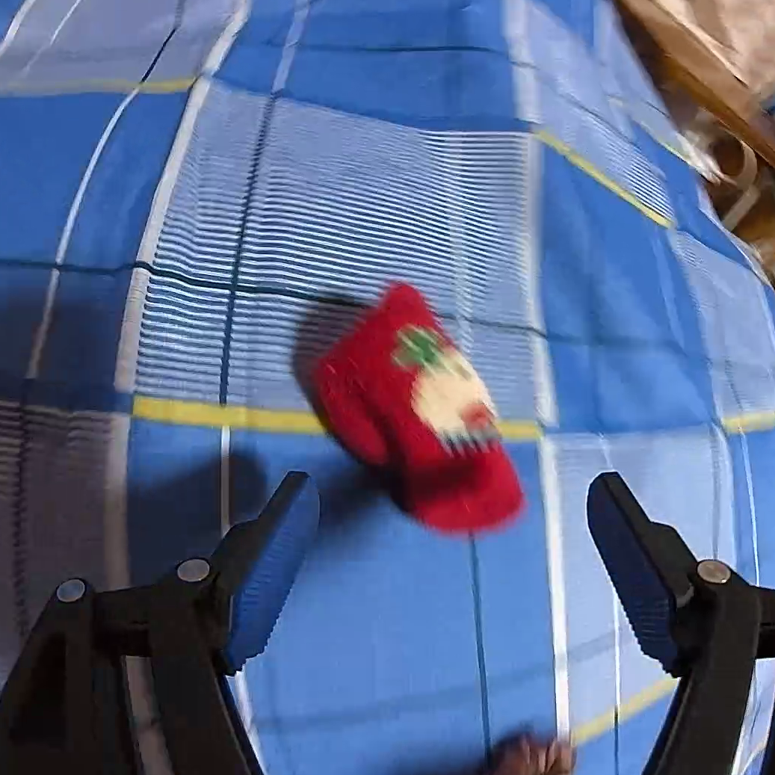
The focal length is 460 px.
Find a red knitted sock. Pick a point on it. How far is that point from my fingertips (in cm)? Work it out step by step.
Where the fingertips would meet: at (450, 473), depth ≈ 13.1 cm
Red knitted sock: at (401, 396), depth ≈ 14.7 cm
Forward = object depth - fingertip depth = 14.7 - 13.1 = 1.6 cm
Right of the fingertips ≈ -1.6 cm
Down from the fingertips ≈ -2.1 cm
Total distance = sqrt(forward^2 + right^2 + down^2) = sqrt(1.6^2 + (-1.6)^2 + (-2.1)^2) = 3.1 cm
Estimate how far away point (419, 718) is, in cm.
13.8
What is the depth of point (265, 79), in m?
0.189
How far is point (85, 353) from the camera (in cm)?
11.9
